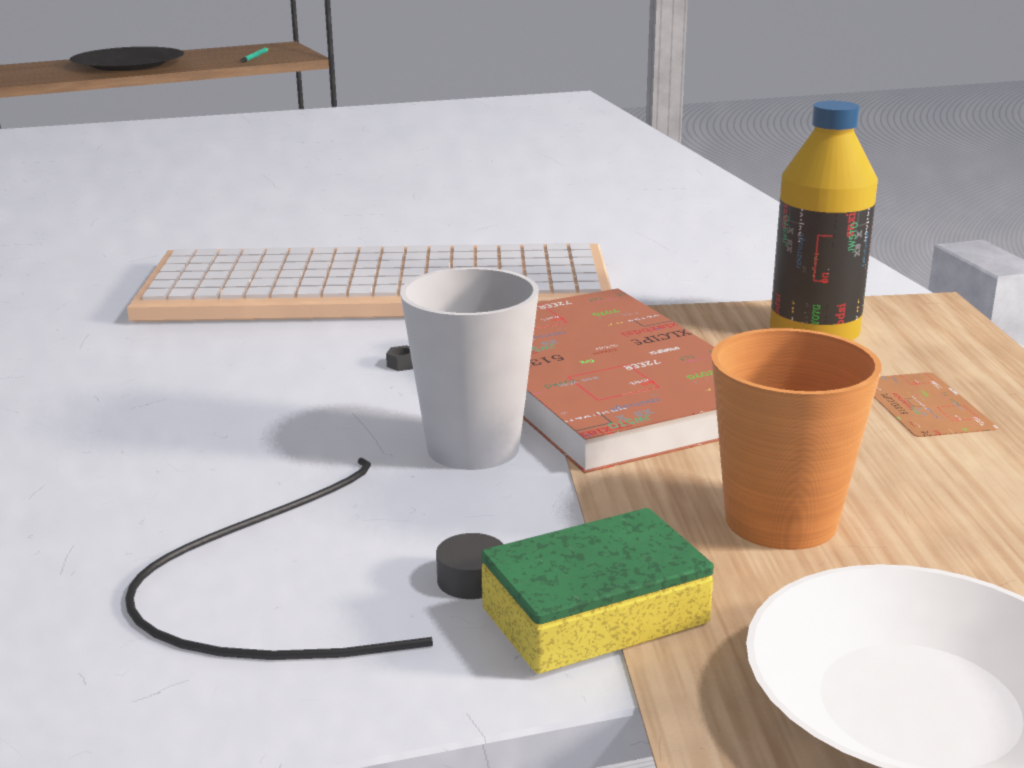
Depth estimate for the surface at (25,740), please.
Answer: approx. 51.4 centimetres
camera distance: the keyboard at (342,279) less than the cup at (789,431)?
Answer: no
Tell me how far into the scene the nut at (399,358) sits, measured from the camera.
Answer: approx. 84.8 centimetres
